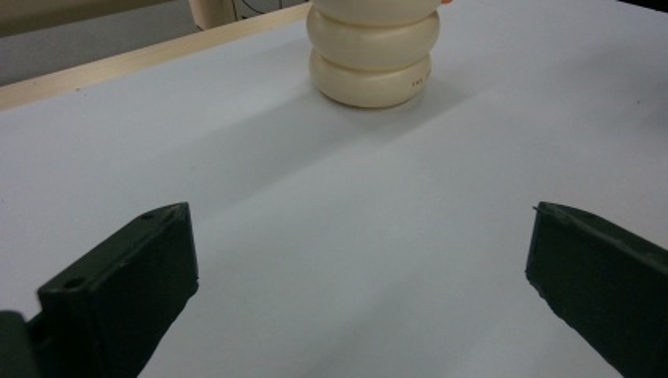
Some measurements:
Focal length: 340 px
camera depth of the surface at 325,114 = 27 cm
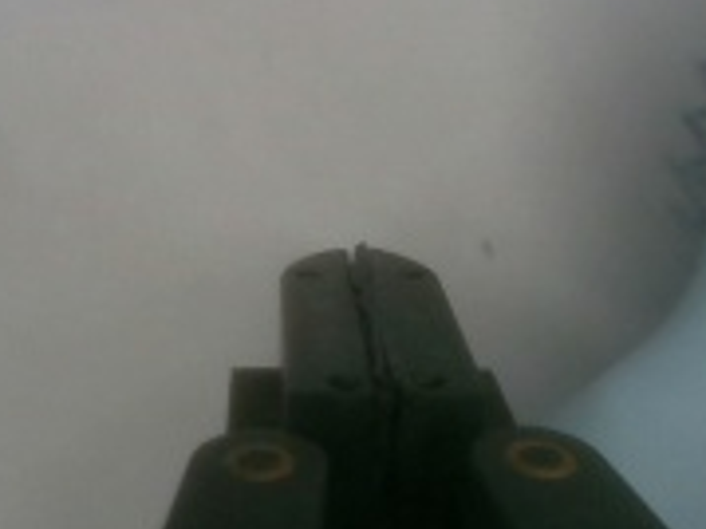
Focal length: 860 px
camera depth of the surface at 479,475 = 7 cm
